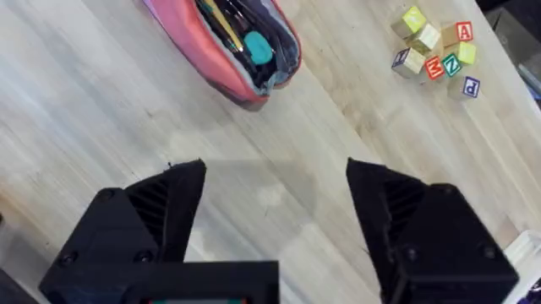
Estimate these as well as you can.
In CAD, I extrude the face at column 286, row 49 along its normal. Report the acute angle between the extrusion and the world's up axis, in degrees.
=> 88
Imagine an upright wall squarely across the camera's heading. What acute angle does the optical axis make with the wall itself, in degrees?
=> 14
